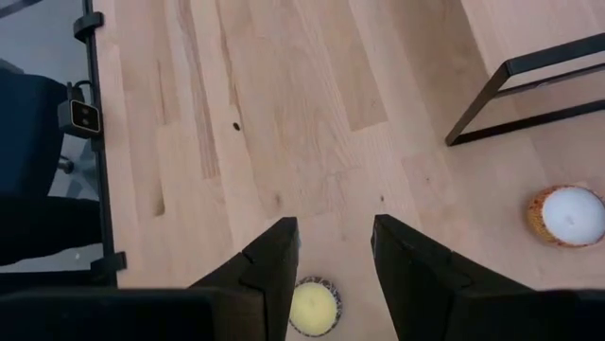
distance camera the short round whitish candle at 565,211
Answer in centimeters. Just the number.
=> 29.3
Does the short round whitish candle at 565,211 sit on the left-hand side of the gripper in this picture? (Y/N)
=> N
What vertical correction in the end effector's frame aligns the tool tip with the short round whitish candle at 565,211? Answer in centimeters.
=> down: 8.2
